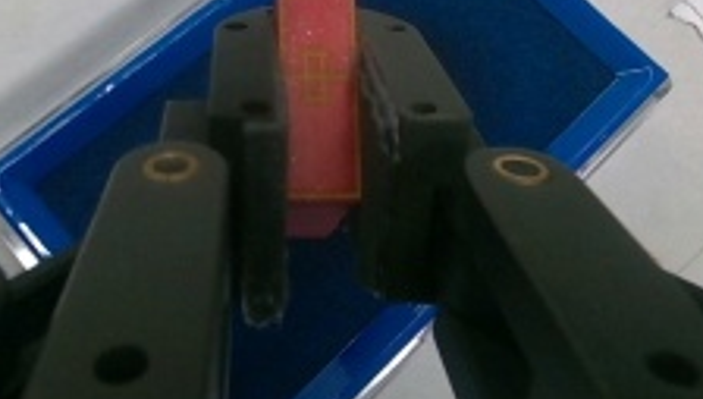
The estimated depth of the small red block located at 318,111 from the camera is 102 millimeters.
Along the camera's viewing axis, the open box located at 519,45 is 161 millimeters out.
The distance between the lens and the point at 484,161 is 84 millimeters.
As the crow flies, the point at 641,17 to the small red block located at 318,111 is 122 millimeters.
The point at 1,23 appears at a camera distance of 152 millimeters.
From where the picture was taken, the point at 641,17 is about 186 millimeters away.
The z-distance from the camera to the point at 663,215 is 175 millimeters.
